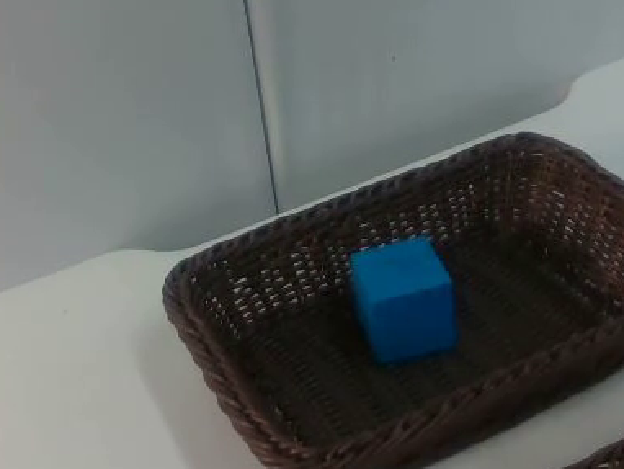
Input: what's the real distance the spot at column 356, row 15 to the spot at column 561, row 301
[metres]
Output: ~0.252 m
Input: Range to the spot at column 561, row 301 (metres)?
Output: ~0.630 m
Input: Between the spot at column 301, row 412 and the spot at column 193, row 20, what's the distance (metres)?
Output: ~0.269 m
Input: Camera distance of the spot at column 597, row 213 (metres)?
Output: ~0.639 m
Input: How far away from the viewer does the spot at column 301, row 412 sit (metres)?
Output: ~0.577 m
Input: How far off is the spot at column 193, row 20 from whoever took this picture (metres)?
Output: ~0.665 m
